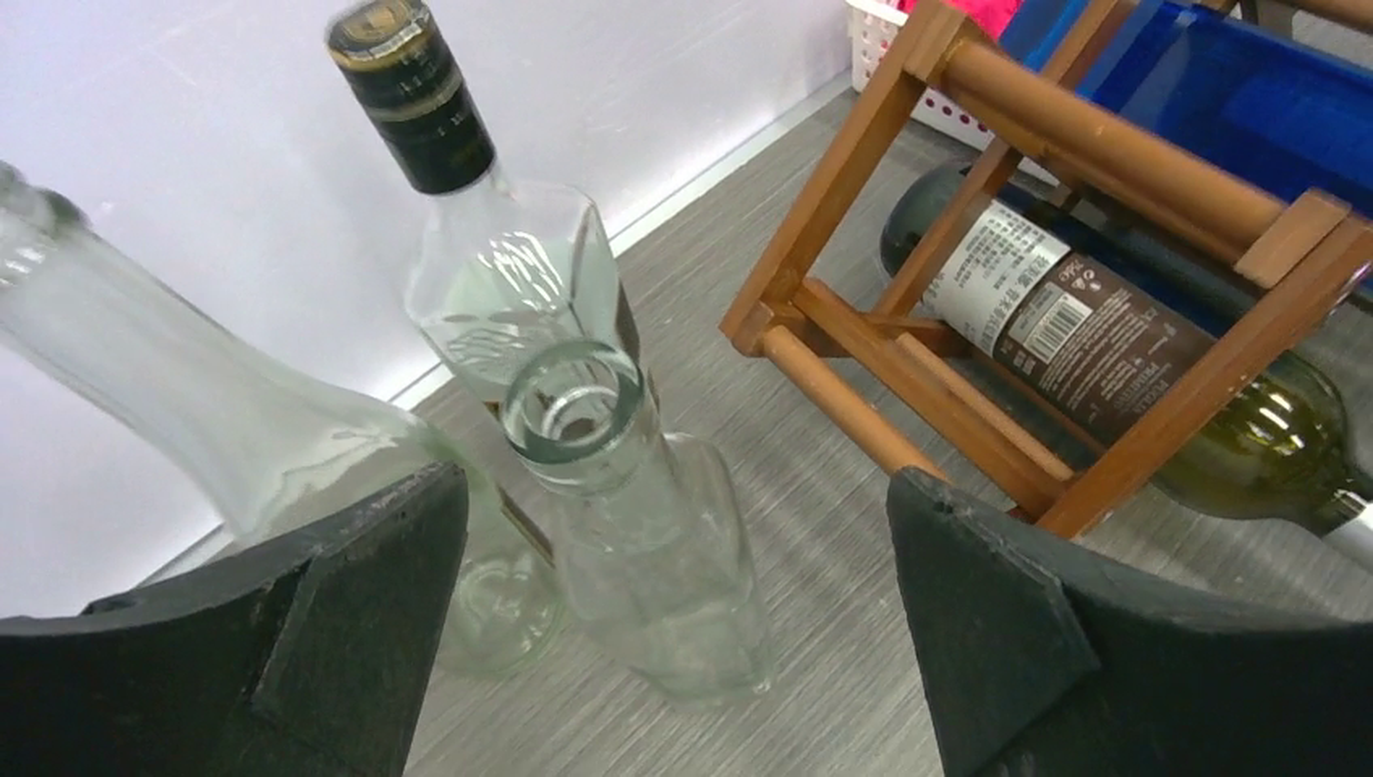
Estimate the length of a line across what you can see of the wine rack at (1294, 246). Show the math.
Physical size ≈ 13.1 cm
Edges: (855, 102), (1202, 425)
Size in the image = √((1202 − 855)² + (425 − 102)²) = 474 px
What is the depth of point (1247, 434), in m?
0.270
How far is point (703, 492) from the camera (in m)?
0.187
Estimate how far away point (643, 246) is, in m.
0.501
